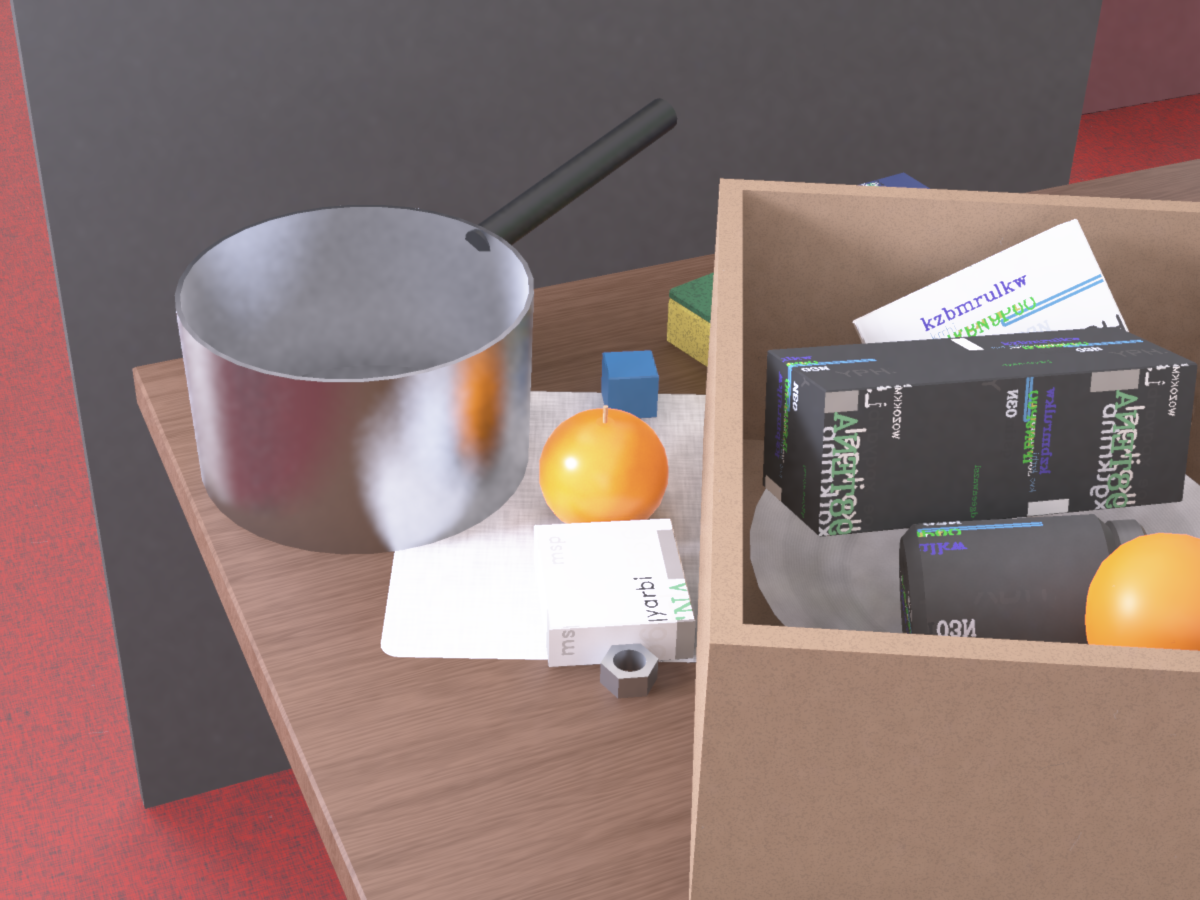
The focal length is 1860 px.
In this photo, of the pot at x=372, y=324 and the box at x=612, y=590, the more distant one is the pot.
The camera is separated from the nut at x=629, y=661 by 95.2 centimeters.
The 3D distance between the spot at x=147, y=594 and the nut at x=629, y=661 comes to 76.2 centimeters.
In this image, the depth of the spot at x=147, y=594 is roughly 159.8 centimeters.
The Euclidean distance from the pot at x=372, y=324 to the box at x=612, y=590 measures 29.3 centimeters.
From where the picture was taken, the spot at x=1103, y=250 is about 103.8 centimeters away.
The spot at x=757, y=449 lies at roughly 111.6 centimeters from the camera.
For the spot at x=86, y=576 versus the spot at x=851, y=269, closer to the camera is the spot at x=851, y=269.
